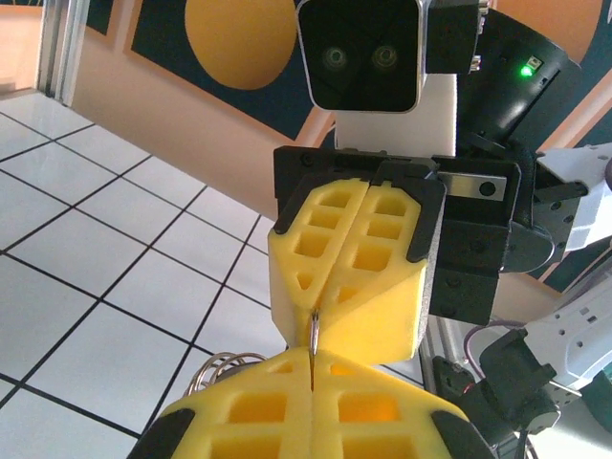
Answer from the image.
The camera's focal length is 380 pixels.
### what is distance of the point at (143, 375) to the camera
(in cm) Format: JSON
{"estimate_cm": 33.7}

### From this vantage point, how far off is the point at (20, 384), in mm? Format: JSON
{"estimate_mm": 286}

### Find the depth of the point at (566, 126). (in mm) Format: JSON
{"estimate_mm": 587}

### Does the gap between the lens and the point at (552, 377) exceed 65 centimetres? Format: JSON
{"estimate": false}

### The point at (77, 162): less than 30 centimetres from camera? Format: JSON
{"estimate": false}

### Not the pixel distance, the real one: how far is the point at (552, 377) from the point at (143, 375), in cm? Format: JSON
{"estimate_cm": 39.6}

